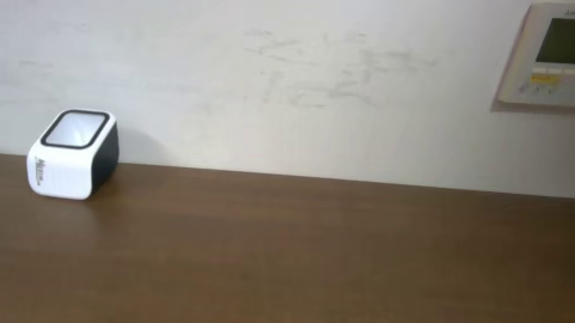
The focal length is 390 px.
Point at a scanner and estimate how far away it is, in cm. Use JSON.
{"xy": [73, 153], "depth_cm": 49.9}
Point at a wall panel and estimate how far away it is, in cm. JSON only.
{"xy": [573, 52], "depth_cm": 51.3}
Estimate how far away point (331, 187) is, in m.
0.605
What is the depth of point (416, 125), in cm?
58.0
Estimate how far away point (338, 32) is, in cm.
52.6
